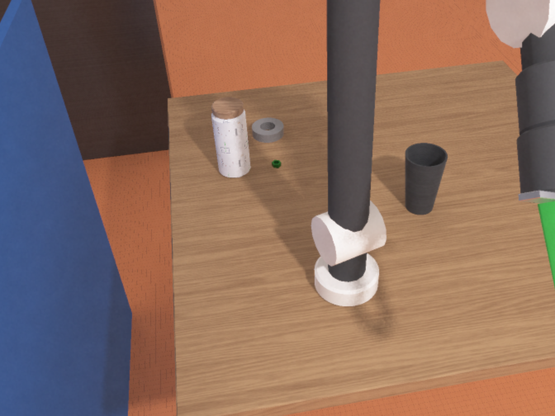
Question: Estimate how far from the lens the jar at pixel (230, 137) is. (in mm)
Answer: 1067 millimeters, roughly.

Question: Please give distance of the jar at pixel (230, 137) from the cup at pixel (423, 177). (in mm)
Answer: approx 349 millimeters

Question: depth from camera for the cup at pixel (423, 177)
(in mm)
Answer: I'd say 965 millimeters.

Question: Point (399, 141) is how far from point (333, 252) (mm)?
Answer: approx 471 millimeters

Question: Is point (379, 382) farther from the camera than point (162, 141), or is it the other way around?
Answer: The farther one is point (162, 141).

